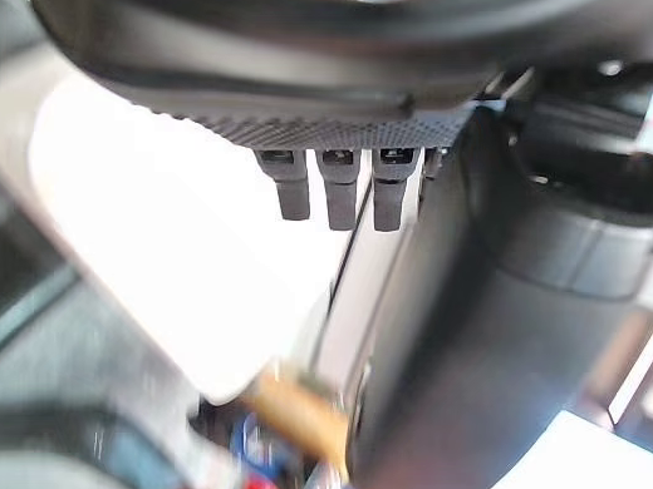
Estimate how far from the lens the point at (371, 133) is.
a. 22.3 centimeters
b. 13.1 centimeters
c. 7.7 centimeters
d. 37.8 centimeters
c
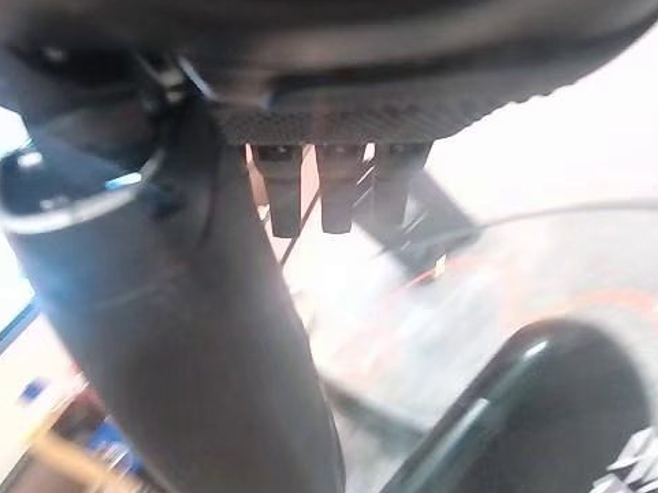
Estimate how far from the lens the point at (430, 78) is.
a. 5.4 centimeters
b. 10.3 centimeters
a
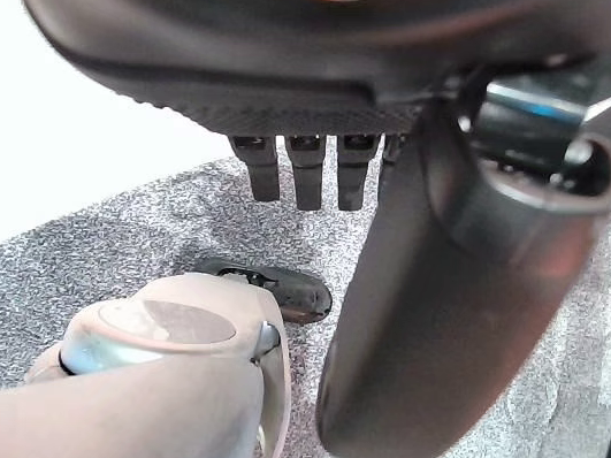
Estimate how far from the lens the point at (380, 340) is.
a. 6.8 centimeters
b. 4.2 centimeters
a
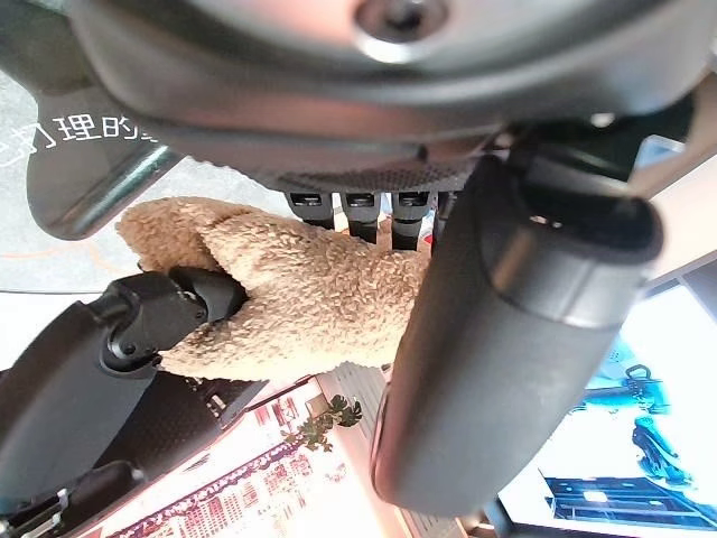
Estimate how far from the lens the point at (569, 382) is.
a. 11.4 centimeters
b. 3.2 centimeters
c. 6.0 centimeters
c
